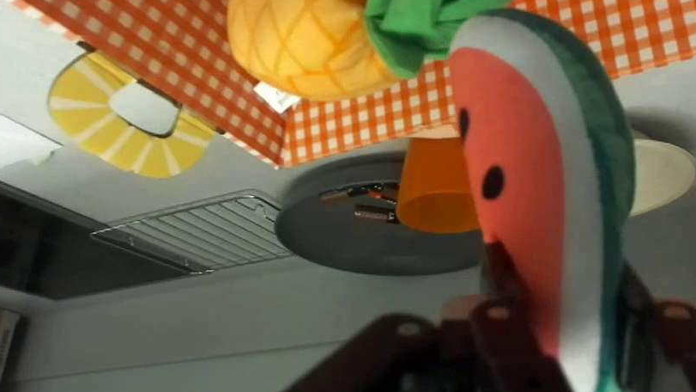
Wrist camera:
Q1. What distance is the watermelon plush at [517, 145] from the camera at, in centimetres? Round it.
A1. about 15 centimetres

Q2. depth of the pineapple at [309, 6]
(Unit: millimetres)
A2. about 249 millimetres

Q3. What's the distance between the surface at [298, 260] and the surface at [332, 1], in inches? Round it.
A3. about 23 inches

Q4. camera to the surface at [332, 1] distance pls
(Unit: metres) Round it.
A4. about 0.25 metres

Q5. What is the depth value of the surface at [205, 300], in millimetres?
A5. about 905 millimetres

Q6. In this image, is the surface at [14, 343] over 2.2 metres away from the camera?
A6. no

